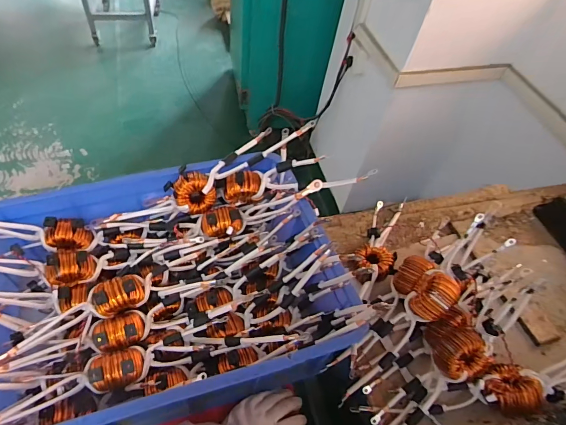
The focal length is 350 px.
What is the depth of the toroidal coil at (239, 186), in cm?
70.3
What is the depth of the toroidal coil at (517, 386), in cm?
55.3
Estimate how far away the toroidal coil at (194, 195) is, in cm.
68.1
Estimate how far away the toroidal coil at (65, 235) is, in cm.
65.2
